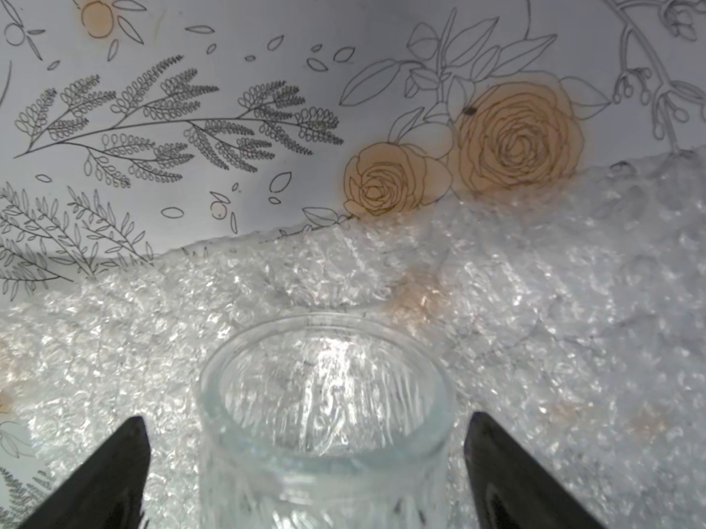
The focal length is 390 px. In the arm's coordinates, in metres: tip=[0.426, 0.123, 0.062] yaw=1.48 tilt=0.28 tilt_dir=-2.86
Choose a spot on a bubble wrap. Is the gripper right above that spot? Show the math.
Bubble wrap: at (635, 314)
Where the gripper would land: (319, 336)
Offset right in the picture ≈ 0.105 m
Offset up in the picture ≈ 0.012 m
Picture right, in the arm's axes = (cos(yaw), sin(yaw)) = (cos(1.48), sin(1.48)) = (0.091, 0.996)
Picture up, in the arm's axes = (-sin(yaw), cos(yaw)) = (-0.996, 0.091)
Move = offset right * picture right + offset up * picture up = 0.105 * (0.091, 0.996) + 0.012 * (-0.996, 0.091) = (-0.002, 0.106) m
Target = tip + move = (0.426, 0.123) + (-0.002, 0.106) = (0.424, 0.229) m
Length of the move = sqrt((-0.002)^2 + 0.106^2) = 0.106 m
Lined up (within 0.02 m)? 0.106 >= 0.02, so no
